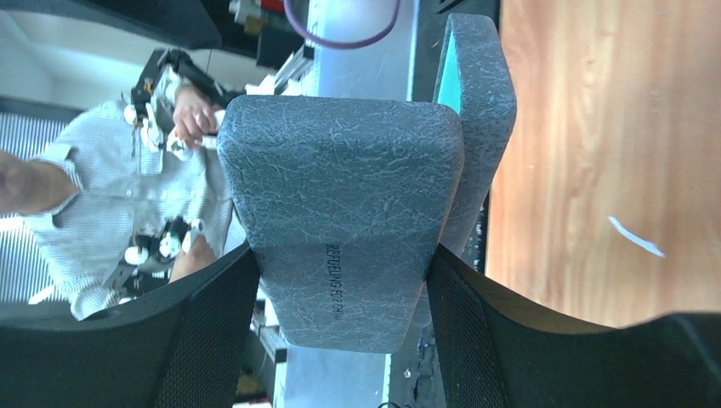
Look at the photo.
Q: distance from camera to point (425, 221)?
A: 11.0 cm
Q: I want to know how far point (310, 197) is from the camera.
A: 10.5 cm
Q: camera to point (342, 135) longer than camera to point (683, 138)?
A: No
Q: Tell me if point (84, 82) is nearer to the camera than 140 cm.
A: No
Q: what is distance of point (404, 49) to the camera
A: 45.5 cm
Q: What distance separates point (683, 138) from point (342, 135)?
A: 20.6 cm
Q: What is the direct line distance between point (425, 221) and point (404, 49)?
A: 39.9 cm
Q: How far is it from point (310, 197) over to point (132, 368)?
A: 5.8 cm
